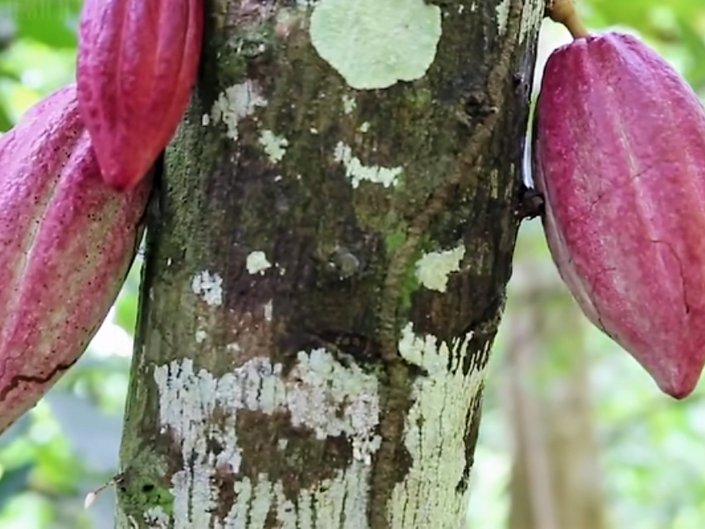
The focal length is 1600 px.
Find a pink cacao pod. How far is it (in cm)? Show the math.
Location: (638, 203)
Endpoints: (589, 37), (692, 389)
Span in pixels = sqrt((692 - 589)^2 + (389 - 37)^2) = 367 px
Actual span: about 16.8 cm
Distance from the camera = focal length * actual span / span in pixels = 1600 * 16.8 / 367 = 73.2 cm
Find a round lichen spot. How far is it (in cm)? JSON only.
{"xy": [377, 21], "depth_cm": 70.9}
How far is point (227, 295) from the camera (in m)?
0.699
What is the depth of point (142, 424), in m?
0.716
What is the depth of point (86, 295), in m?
0.737
